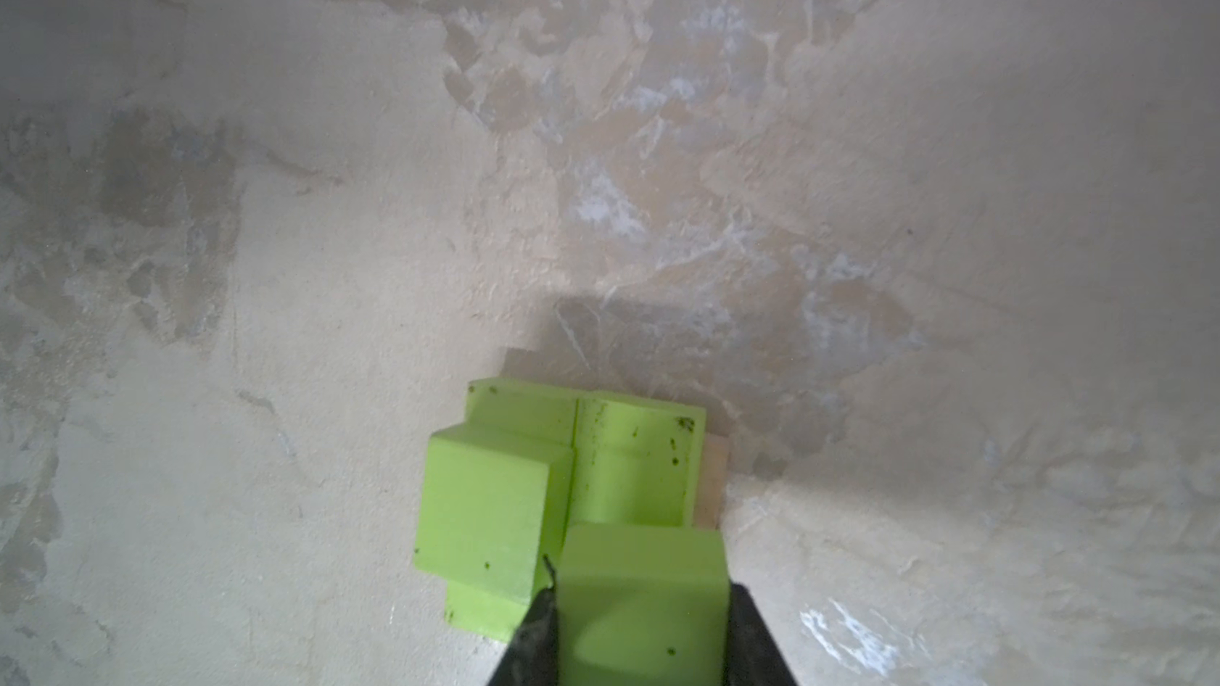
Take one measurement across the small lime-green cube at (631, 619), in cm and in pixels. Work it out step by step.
True size ≈ 2.9 cm
Edges: (559, 614), (726, 626)
Size in the image = √((726 − 559)² + (626 − 614)²) = 167 px
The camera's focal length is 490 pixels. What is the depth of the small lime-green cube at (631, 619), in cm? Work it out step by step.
Depth = focal length × true size ÷ size in the image = 490 × 2.9 ÷ 167 = 8.5 cm
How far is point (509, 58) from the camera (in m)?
0.15
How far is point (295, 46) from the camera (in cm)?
17.2
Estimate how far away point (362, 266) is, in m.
0.17
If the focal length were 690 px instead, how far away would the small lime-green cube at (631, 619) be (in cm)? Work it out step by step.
Depth = focal length × true size ÷ size in the image = 690 × 2.9 ÷ 167 = 12.0 cm
